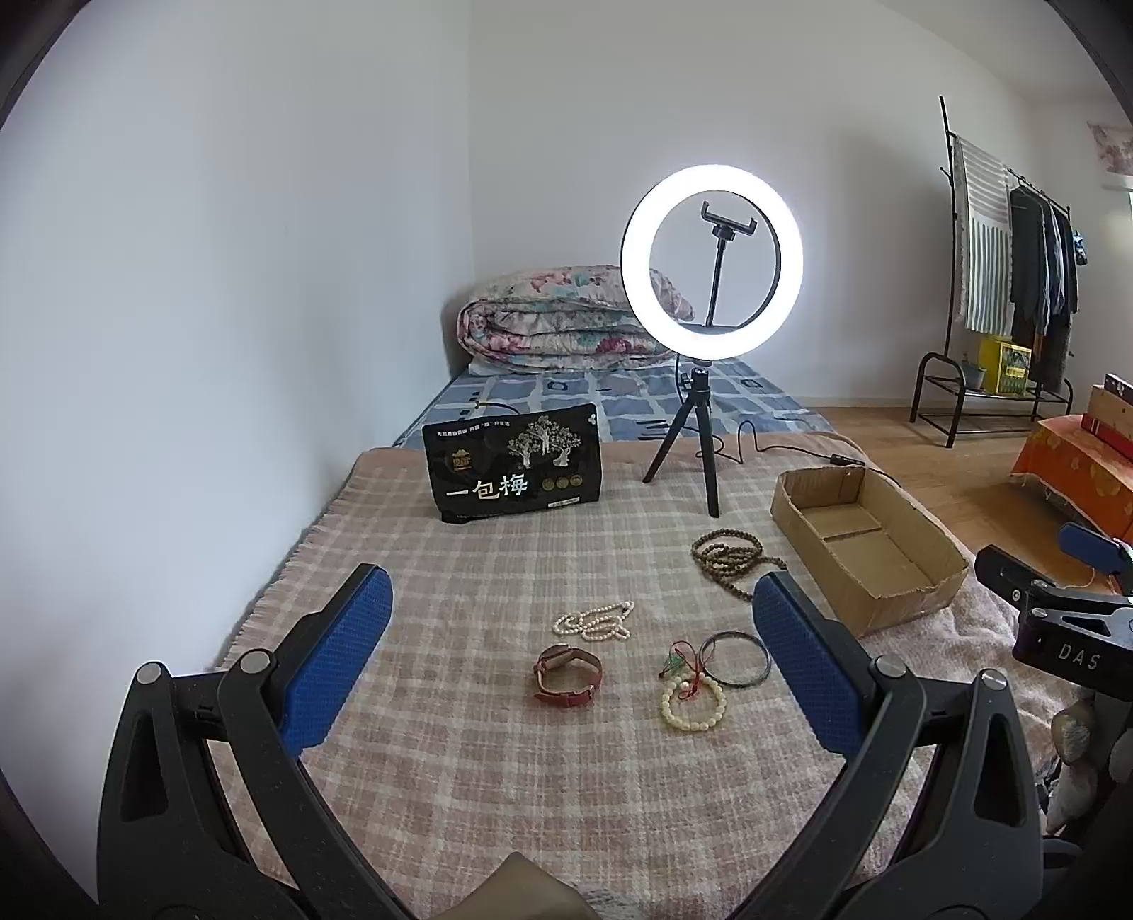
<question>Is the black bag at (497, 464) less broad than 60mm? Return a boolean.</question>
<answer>False</answer>
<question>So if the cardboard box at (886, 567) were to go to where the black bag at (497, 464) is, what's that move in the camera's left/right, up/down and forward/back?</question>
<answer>Left: 489mm, up: 125mm, forward: 160mm.</answer>
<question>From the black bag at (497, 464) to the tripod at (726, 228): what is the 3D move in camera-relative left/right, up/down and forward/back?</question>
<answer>Right: 287mm, up: 290mm, back: 120mm.</answer>
